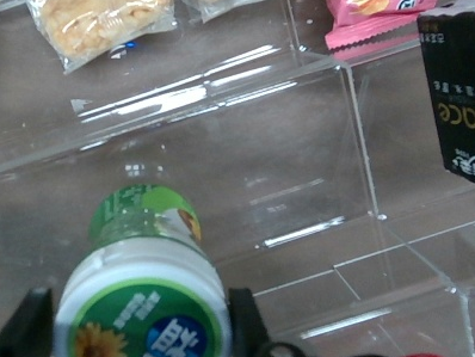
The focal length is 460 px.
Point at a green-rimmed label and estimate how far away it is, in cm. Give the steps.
Pixel: (145, 339)
Edges: (68, 343), (222, 343)
Apparent size = 222 − 68 = 154 px
True size ≈ 4.6 cm
Distance = focal length × true size ÷ apparent size = 460 × 4.6 ÷ 154 = 13.7 cm
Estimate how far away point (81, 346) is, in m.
0.135
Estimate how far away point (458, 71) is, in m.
0.177
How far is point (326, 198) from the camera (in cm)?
30.3
